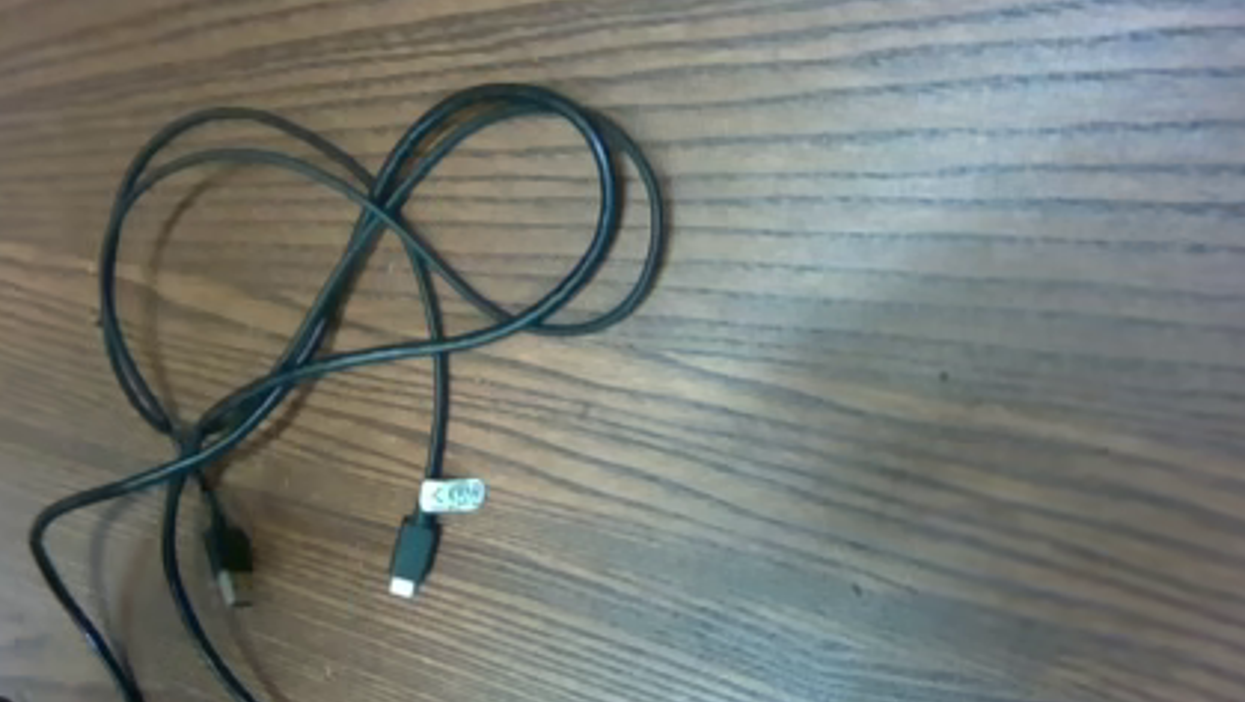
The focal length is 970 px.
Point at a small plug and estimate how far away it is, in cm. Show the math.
Pixel: (414, 545)
Endpoints: (404, 595), (424, 514)
Apparent size = sqrt((424 - 404)^2 + (595 - 514)^2) = 83 px
Actual size: about 2.9 cm
Distance from the camera = focal length * actual size / apparent size = 970 * 2.9 / 83 = 33.9 cm
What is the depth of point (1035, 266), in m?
0.236
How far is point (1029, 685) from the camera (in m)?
0.249
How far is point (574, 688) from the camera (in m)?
0.305
